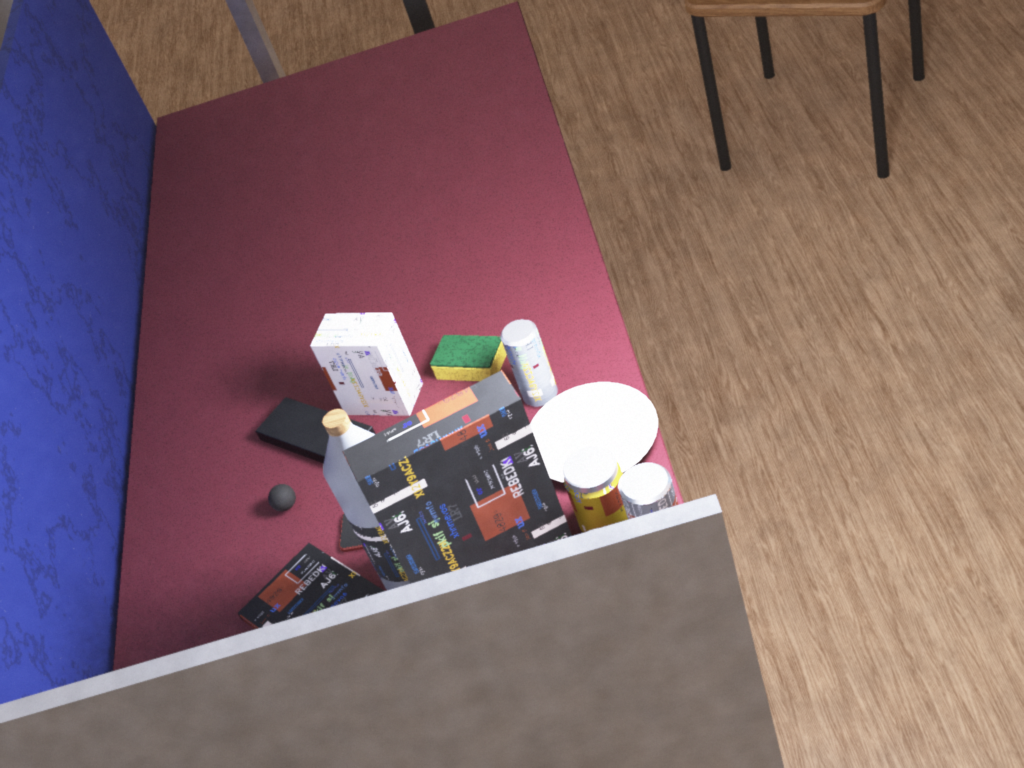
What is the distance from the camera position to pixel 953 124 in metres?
3.17

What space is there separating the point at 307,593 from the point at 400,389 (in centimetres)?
34.7

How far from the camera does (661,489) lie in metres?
1.65

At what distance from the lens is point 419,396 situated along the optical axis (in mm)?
2062

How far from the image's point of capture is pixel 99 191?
2.42 metres

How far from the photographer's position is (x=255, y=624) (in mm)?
1812

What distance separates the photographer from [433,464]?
1568 millimetres

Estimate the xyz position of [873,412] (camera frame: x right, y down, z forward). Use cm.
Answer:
(70.4, 5.6, 263.0)

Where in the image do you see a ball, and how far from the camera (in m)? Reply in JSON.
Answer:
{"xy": [281, 497], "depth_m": 1.939}

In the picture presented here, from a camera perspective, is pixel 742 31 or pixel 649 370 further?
pixel 742 31

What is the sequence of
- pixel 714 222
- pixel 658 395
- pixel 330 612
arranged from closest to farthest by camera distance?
pixel 330 612
pixel 658 395
pixel 714 222

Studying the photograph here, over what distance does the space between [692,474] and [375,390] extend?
85.6 cm

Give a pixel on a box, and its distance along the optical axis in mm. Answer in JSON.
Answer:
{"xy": [460, 482], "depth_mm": 1603}

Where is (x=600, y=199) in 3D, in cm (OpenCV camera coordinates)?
(21.8, -45.5, 332.7)

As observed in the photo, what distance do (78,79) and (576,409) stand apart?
3.957ft

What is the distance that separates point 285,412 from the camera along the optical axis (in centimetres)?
208.2

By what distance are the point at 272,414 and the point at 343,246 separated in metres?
0.42

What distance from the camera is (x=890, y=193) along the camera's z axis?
10.047ft
